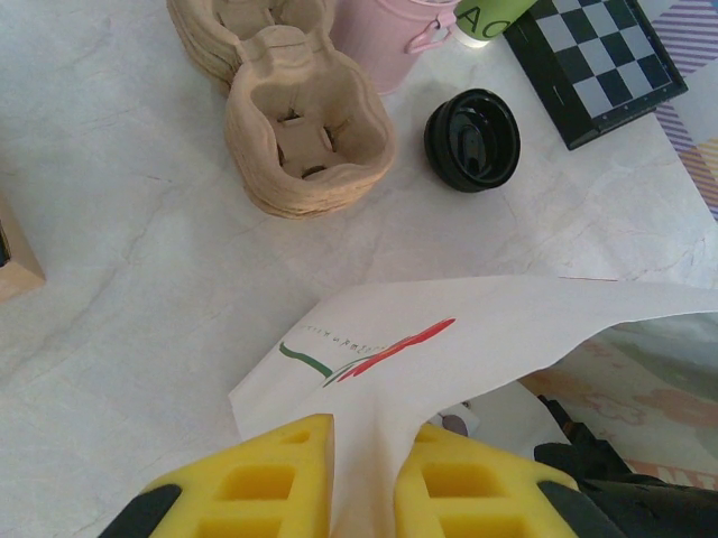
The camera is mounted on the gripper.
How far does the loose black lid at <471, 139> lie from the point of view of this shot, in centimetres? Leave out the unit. 41.2
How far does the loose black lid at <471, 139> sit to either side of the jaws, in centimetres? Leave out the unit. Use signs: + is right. 11.2
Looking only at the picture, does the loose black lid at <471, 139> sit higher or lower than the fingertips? higher
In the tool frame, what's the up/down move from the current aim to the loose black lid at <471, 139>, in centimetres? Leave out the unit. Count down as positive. -0.2
